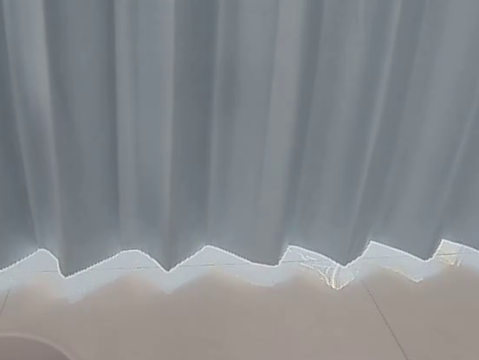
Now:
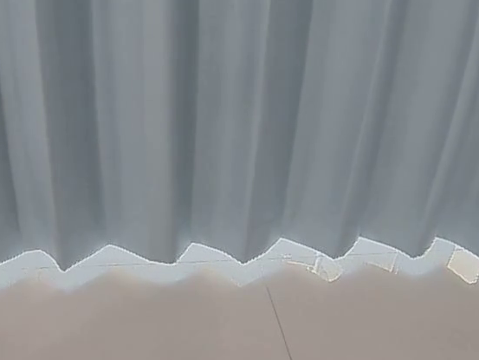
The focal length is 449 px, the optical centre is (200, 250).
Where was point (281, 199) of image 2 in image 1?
[375, 199]
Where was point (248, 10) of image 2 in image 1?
[368, 20]
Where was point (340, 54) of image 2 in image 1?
[442, 65]
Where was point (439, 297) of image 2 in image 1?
out of view
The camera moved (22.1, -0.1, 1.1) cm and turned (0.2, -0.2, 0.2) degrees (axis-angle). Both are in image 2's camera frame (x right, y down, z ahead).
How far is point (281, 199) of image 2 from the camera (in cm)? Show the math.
Match in image 1: (375, 199)
Lens distortion: too large to triangulate
Depth by eye ≈ 95.5 cm
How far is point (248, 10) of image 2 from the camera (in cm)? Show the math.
Match in image 1: (368, 20)
Lens distortion: too large to triangulate
Depth by eye ≈ 71.4 cm
